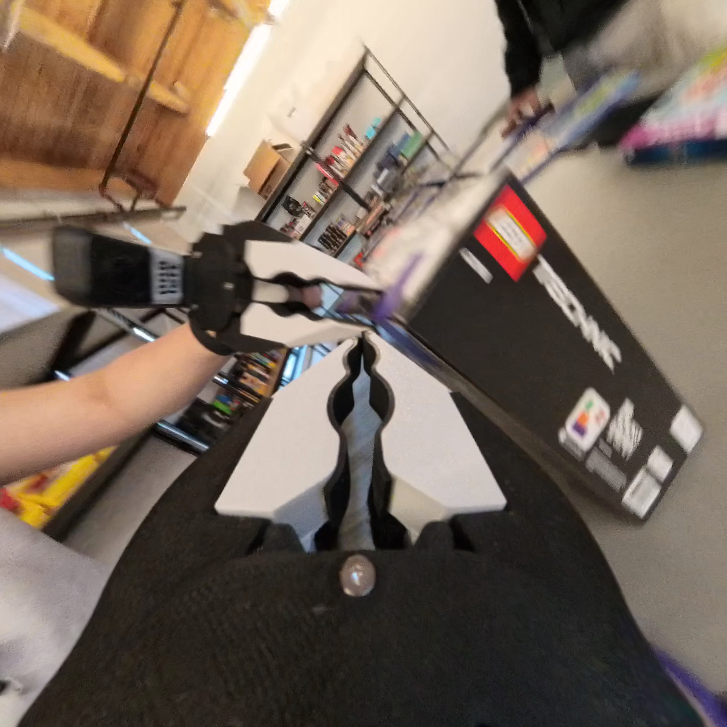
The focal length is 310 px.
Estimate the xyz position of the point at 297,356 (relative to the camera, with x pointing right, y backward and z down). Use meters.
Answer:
(-0.876, -4.045, -0.093)

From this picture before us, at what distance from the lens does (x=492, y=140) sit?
1076 millimetres

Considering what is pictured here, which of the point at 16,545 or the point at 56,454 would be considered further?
the point at 56,454

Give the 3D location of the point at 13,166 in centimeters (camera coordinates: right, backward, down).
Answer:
(-308.9, -268.9, -173.7)

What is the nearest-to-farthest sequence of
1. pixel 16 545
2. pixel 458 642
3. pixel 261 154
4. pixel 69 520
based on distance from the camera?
pixel 458 642 < pixel 16 545 < pixel 69 520 < pixel 261 154

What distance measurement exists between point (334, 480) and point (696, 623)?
0.28m

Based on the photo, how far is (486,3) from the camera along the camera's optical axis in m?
3.76

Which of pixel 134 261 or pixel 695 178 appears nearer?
pixel 134 261

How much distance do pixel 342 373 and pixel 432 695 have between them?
8.0 cm

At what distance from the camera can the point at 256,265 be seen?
21.3cm

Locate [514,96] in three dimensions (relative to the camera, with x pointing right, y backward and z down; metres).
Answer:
(0.432, -0.875, -0.765)

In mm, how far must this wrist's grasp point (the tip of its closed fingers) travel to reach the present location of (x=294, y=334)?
68

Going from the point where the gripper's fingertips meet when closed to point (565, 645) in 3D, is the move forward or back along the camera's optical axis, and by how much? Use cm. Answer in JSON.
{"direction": "back", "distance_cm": 11.0}

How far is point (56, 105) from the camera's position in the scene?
276.7cm

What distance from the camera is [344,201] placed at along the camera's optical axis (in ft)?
15.49

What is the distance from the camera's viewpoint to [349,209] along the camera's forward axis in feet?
15.66

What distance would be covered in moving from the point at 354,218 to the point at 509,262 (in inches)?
204.84

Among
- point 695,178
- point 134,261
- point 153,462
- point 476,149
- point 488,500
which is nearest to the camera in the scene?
point 488,500

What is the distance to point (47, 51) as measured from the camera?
242.7 cm

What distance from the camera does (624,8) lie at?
59.7cm

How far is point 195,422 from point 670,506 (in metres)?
2.39

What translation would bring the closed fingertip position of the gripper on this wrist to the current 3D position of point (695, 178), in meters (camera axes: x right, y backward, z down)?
(0.408, -0.220, -0.213)

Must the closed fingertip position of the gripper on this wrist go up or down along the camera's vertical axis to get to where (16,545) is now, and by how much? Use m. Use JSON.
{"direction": "down", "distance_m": 0.175}

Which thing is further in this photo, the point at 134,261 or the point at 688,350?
the point at 688,350

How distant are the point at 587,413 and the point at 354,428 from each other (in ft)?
7.20

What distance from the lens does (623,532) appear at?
24.2 cm

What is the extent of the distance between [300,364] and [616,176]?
12.087ft
